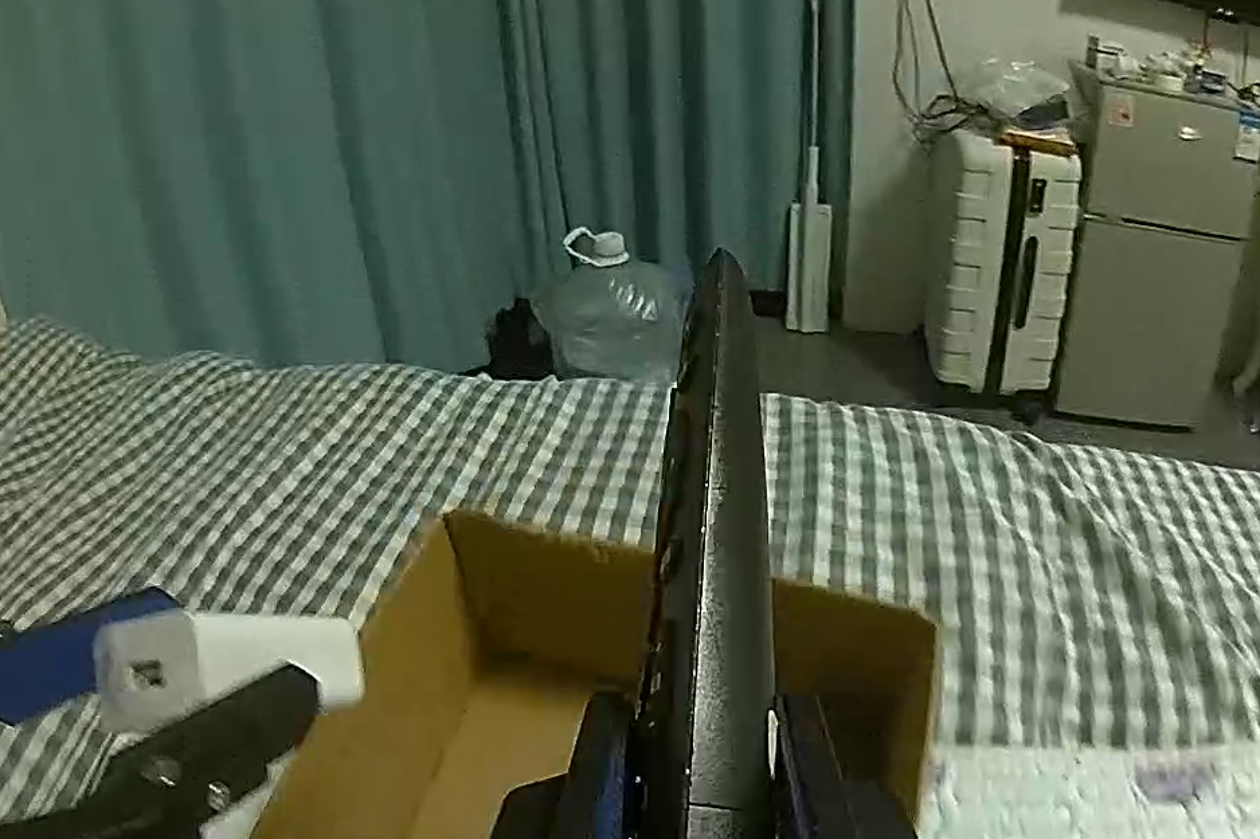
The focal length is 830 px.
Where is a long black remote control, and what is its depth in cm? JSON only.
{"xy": [704, 674], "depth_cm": 11.1}
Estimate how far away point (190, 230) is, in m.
1.093
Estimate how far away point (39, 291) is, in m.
0.831
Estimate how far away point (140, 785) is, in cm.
10.4
